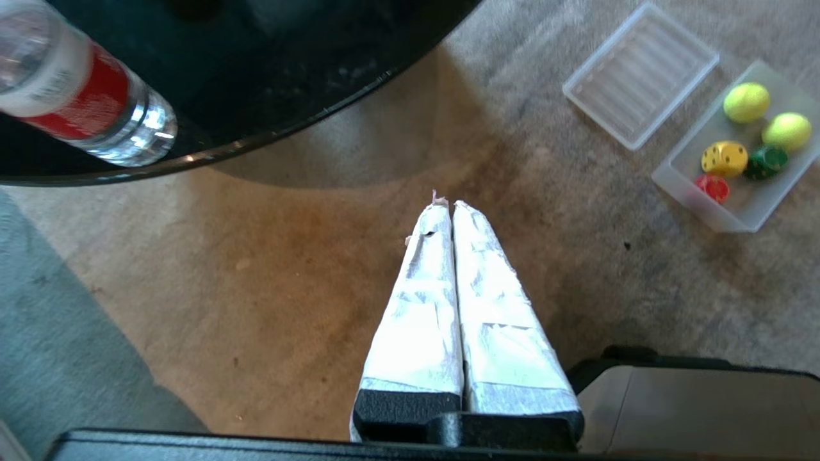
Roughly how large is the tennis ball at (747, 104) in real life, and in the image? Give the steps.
Physical span ~ 6.8 cm
Edges: (738, 85), (755, 119)
Apparent span = sqrt((755 - 738)**2 + (119 - 85)**2) = 38 px
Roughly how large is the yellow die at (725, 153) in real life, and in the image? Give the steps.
Physical span ~ 6.1 cm
Edges: (725, 141), (725, 177)
Apparent span = 177 - 141 = 36 px
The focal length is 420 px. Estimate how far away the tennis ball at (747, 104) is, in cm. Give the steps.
Depth = focal length * physical span / apparent span = 420 * 6.8 / 38 = 75.2 cm
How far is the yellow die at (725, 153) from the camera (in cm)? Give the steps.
Depth = focal length * physical span / apparent span = 420 * 6.1 / 36 = 71.2 cm
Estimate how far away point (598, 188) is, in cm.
75.4
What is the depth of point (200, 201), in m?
0.76
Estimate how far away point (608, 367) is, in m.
0.47
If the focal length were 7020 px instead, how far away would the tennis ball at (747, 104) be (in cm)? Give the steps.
Depth = focal length * physical span / apparent span = 7020 * 6.8 / 38 = 1256.2 cm
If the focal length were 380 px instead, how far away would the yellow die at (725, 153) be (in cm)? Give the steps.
Depth = focal length * physical span / apparent span = 380 * 6.1 / 36 = 64.4 cm
